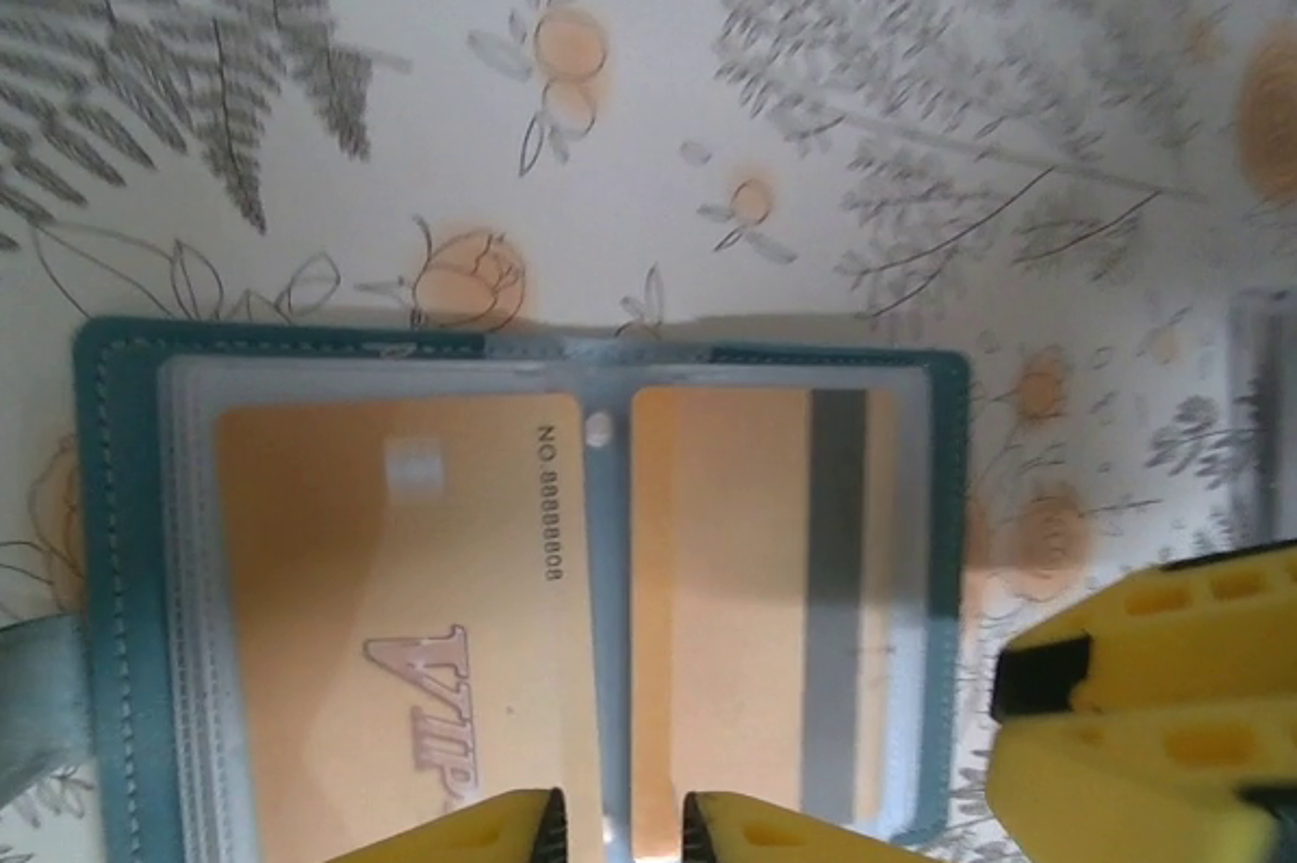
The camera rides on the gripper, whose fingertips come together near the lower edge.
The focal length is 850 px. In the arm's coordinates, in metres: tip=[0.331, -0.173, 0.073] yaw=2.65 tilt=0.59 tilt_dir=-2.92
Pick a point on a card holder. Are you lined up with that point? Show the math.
Card holder: pixel (335, 545)
Where the gripper would land: (470, 697)
Gap right in the picture ≈ -0.021 m
Gap up in the picture ≈ 0.028 m
Picture right, in the arm's axes = (cos(yaw), sin(yaw)) = (cos(2.65), sin(2.65)) = (-0.882, 0.472)
Picture up, in the arm's axes = (-sin(yaw), cos(yaw)) = (-0.472, -0.882)
Move = gap right × picture right + gap up × picture up = -0.021 × (-0.882, 0.472) + 0.028 × (-0.472, -0.882) = (0.005, -0.035) m
New position = tip + move = (0.331, -0.173) + (0.005, -0.035) = (0.336, -0.208) m
Length of the move = √(0.005² + (-0.035)²) = 0.035 m
Lined up (within 0.02 m)? 0.035 ≥ 0.02, so no
